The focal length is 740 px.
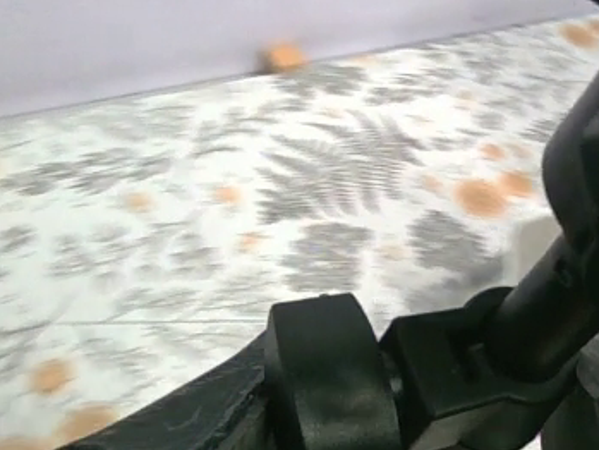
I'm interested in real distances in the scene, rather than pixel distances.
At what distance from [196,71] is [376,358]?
0.539 meters

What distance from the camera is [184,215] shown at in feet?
1.704

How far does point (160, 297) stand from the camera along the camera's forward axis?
18.76 inches

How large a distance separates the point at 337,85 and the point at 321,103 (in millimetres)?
29

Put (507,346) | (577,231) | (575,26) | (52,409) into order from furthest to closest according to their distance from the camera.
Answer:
(575,26) → (52,409) → (507,346) → (577,231)

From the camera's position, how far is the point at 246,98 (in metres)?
0.602

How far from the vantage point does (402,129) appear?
1.984 ft

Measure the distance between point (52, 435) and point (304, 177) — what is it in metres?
0.240

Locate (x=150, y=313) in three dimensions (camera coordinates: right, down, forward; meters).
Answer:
(-0.086, 0.053, 0.469)

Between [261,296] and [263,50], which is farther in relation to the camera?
[263,50]

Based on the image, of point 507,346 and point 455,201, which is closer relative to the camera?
point 507,346

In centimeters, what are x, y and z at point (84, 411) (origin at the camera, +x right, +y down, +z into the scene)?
(-11.1, 10.0, 42.5)

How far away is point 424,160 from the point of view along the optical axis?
58.7cm

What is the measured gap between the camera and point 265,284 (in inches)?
19.34

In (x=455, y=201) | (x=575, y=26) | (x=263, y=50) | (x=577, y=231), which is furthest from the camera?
(x=575, y=26)

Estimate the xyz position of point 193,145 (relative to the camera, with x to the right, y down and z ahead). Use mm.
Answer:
(-74, -58, 563)

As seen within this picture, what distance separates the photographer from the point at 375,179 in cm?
56.4

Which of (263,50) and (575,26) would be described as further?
(575,26)

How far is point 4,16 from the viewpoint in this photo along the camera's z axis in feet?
1.683

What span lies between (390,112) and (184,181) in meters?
0.184

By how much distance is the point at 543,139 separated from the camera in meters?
0.622

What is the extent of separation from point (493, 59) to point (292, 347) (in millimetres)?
641

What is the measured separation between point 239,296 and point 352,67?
0.850 ft
